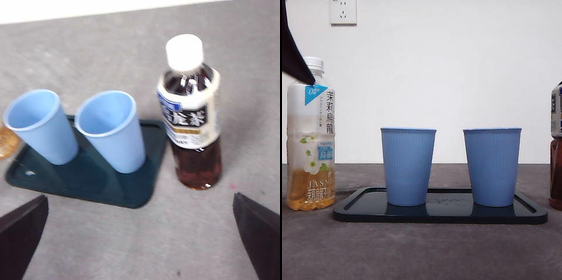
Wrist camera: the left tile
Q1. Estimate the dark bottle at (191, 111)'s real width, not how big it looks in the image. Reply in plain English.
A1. The true width of the dark bottle at (191, 111) is 5.3 cm.

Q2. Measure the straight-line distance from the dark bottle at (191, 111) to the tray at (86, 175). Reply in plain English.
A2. From the dark bottle at (191, 111) to the tray at (86, 175) it is 23.7 cm.

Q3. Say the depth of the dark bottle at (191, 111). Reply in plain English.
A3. The dark bottle at (191, 111) has a depth from the camera of 24.7 cm.

